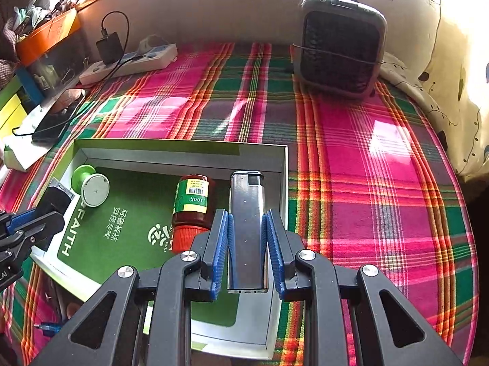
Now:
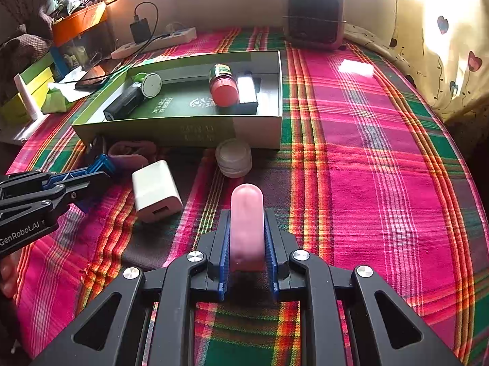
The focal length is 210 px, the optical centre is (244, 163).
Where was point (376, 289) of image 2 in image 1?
on the gripper
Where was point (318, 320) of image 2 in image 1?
on the gripper
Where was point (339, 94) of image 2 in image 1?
[367, 221]
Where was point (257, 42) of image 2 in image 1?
[254, 77]
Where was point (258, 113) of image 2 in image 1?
hidden
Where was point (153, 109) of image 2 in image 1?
[103, 229]
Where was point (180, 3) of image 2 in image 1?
[159, 10]
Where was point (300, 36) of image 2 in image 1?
[317, 78]
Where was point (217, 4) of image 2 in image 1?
[206, 11]
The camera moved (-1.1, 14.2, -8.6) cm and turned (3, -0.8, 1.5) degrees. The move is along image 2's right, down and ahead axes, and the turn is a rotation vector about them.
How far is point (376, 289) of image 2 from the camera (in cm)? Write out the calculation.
Match in image 1: it moves with the camera, so can't triangulate
Depth ≈ 5.3 cm
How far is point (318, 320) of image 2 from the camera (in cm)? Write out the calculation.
Match in image 1: it moves with the camera, so can't triangulate
Depth ≈ 4.6 cm
